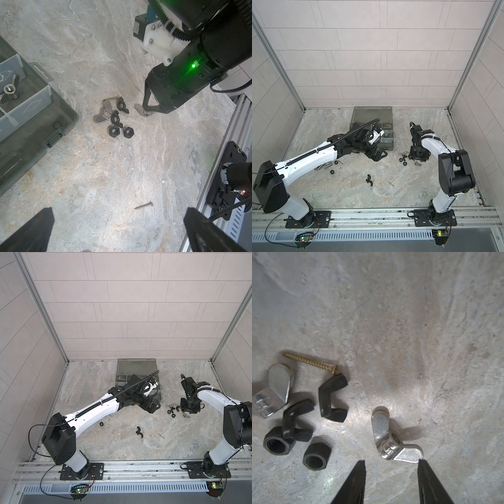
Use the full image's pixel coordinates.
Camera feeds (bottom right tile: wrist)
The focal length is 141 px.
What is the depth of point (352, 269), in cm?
8.4
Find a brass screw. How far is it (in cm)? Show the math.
Pixel: (310, 363)
Endpoints: (284, 356), (336, 370)
Size in the image = sqrt((336 - 284)**2 + (370 - 356)**2) = 54 px
True size ~ 3.8 cm
Depth = focal length * true size / size in the image = 141 * 3.8 / 54 = 9.9 cm
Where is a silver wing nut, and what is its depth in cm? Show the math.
Pixel: (393, 439)
Endpoints: (371, 421), (411, 463)
Size in the image = sqrt((411 - 371)**2 + (463 - 421)**2) = 58 px
True size ~ 5.2 cm
Depth = focal length * true size / size in the image = 141 * 5.2 / 58 = 12.6 cm
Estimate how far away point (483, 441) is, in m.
0.141
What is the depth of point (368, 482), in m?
0.157
